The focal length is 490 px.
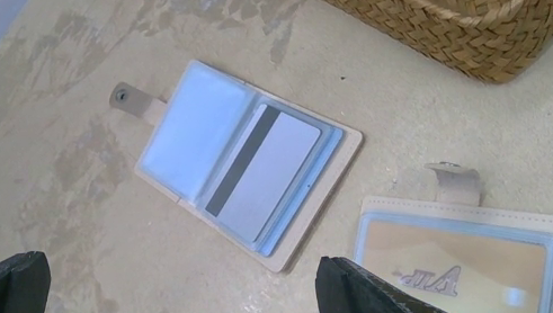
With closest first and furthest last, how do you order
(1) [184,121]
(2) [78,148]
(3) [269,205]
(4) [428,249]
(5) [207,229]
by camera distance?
(4) [428,249]
(3) [269,205]
(5) [207,229]
(1) [184,121]
(2) [78,148]

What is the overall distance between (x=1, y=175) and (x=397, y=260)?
403 millimetres

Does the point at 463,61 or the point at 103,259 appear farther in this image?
the point at 103,259

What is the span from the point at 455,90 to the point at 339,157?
7.7 cm

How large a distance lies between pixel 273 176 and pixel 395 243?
3.54 inches

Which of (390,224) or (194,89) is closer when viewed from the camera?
(390,224)

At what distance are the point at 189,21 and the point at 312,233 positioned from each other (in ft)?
0.71

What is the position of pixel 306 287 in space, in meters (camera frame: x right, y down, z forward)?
(0.018, 0.082, 0.307)

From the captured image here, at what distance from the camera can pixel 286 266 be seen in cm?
31.5

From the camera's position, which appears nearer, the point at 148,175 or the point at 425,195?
the point at 425,195

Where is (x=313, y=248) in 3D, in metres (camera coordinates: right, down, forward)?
(0.023, 0.059, 0.313)

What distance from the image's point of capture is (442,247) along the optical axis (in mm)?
272

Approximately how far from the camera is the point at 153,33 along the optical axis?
432mm

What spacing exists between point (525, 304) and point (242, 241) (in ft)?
0.52

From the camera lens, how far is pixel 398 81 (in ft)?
1.06

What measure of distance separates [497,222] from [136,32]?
33.3 centimetres

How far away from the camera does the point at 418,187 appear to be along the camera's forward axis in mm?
299

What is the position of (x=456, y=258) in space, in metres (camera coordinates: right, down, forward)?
(0.093, 0.054, 0.267)

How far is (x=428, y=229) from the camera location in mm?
279

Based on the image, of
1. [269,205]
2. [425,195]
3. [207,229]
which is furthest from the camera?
[207,229]

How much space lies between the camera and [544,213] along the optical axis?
27.0 centimetres

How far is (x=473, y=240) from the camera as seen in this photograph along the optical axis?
0.27 m

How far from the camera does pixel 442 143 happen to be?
301 mm
